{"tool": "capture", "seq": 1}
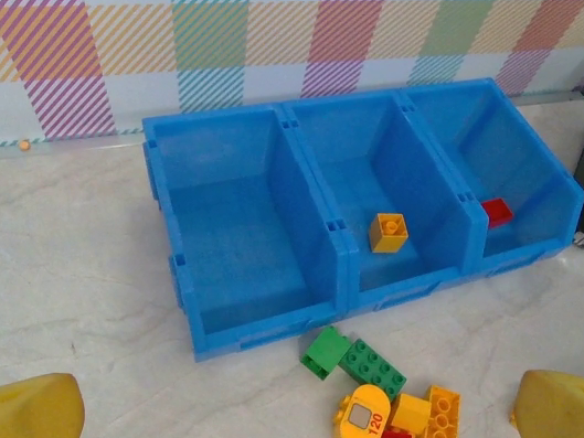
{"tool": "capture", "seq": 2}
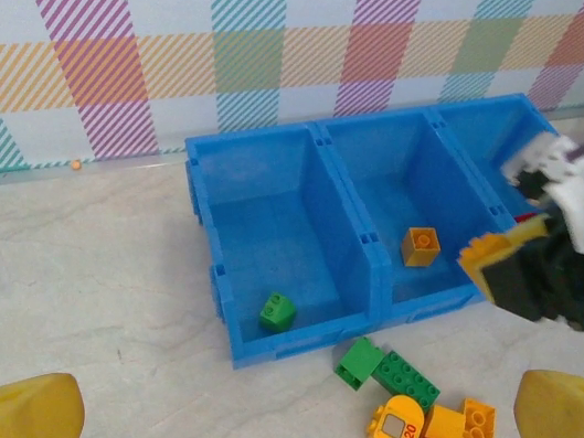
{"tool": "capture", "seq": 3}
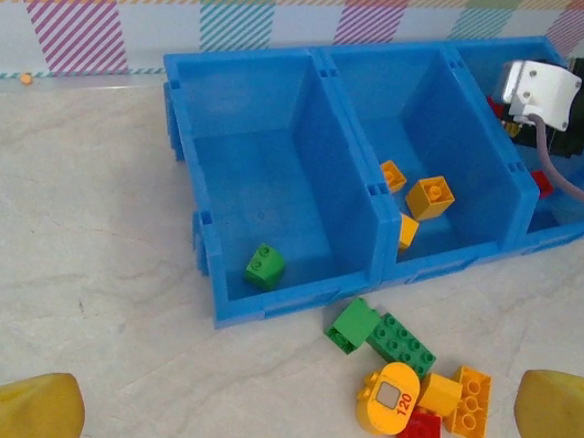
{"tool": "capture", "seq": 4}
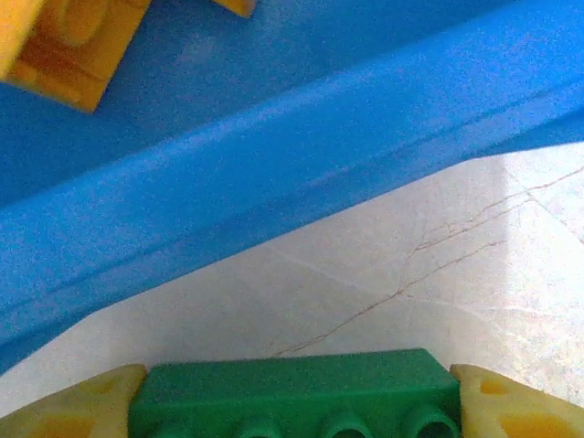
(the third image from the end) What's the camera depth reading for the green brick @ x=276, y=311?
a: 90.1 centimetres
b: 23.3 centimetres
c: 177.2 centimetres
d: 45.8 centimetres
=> d
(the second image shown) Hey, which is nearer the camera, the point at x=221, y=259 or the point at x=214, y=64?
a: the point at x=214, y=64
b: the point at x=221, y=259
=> b
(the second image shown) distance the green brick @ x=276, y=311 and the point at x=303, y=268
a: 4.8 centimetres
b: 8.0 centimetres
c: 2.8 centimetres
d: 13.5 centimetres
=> b
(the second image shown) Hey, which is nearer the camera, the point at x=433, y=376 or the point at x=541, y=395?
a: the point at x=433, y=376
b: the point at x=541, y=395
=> b
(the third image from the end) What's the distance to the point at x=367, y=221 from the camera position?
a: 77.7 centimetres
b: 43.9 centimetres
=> b
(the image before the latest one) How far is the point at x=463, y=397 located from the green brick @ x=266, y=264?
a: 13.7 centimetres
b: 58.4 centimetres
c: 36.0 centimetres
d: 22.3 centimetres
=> d
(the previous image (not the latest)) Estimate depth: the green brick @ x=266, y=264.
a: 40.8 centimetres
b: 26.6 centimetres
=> a
